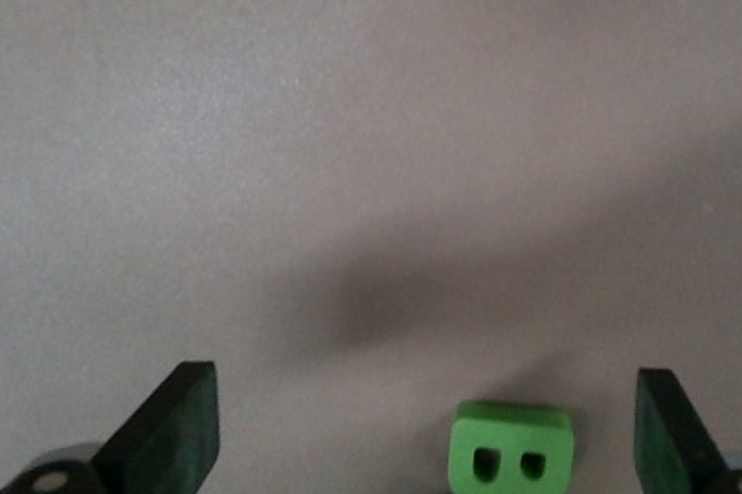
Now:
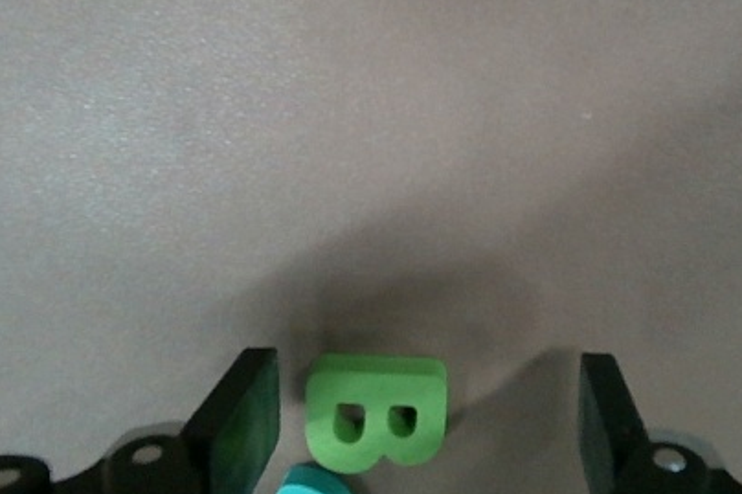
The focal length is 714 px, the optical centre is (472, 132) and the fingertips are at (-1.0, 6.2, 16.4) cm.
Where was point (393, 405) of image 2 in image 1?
[525, 451]
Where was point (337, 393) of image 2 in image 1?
[476, 439]
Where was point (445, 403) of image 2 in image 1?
[572, 452]
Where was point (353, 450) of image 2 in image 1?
[488, 489]
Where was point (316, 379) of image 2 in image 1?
[459, 425]
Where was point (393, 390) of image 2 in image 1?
[526, 438]
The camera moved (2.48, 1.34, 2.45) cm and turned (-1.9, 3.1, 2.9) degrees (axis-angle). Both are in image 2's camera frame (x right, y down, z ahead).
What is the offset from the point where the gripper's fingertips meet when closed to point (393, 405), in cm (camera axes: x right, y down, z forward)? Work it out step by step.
In image 1: (525, 451)
Lens distortion: small
Without the rotation = (525, 451) rotated by (1.9, -3.1, -2.9) degrees = (501, 420)
Parallax in x = 501 - 393 = 108 px
Pixels from centre = 501 - 472 = 29 px
Depth = (focal length * move right - pixels from centre * move ahead) / parallax = (714 * 2.48 - 29 * 2.45) / 108 = (1770.72 - 71.05) / 108 = 1699.67 / 108 = 15.7 cm
Right of the camera = (x - centre x) * depth / focal length = (393 - 472) * 15.7 / 714 = -1.7 cm
Down from the camera = (y - centre y) * depth / focal length = (405 - 132) * 15.7 / 714 = 6.0 cm
From the fingertips = (right, down, depth) - fingertips = (-1.7, 6.0, 15.7) - (-1.0, 6.2, 16.4) = (-0.7, -0.2, -0.7) cm
Would the fingertips close on that exact spot? yes
